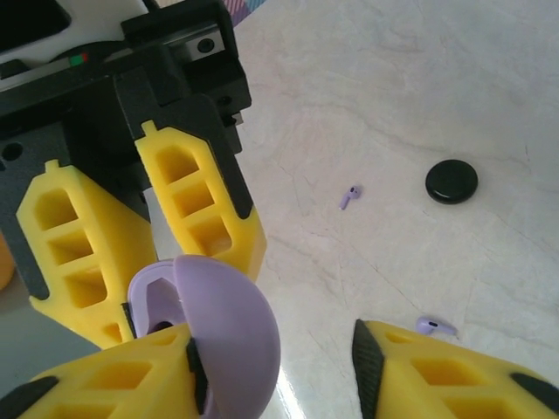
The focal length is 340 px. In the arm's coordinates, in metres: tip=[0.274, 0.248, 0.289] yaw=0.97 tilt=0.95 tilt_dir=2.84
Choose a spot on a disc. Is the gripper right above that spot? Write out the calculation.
Disc: at (452, 182)
Spot straight below the gripper: (280, 340)
Error right in the picture ≈ 0.084 m
Error up in the picture ≈ 0.166 m
Picture right, in the arm's axes = (cos(yaw), sin(yaw)) = (cos(0.97), sin(0.97)) = (0.565, 0.825)
Picture up, in the arm's axes = (-sin(yaw), cos(yaw)) = (-0.825, 0.565)
Move = error right × picture right + error up × picture up = 0.084 × (0.565, 0.825) + 0.166 × (-0.825, 0.565) = (-0.089, 0.163) m
Target = tip + move = (0.274, 0.248) + (-0.089, 0.163) = (0.185, 0.411) m
Distance to move = √((-0.089)² + 0.163²) = 0.186 m
Lined up (within 0.02 m)? 0.186 ≥ 0.02, so no
